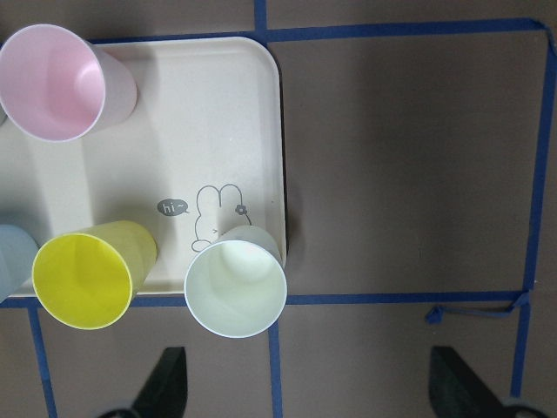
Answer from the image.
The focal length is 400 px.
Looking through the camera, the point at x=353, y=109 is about 0.347 m away.
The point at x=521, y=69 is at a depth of 0.334 m.
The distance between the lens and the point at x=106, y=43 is 0.344 m.
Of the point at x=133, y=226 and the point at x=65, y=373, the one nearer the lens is the point at x=133, y=226.
